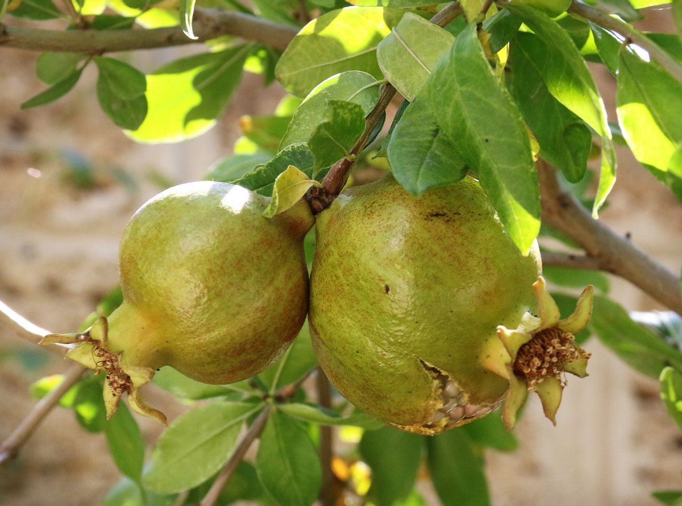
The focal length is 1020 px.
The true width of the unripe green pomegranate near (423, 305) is 0.074 m.
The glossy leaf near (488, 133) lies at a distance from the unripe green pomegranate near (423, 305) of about 0.055 m.
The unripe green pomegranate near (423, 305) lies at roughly 0.298 m from the camera.
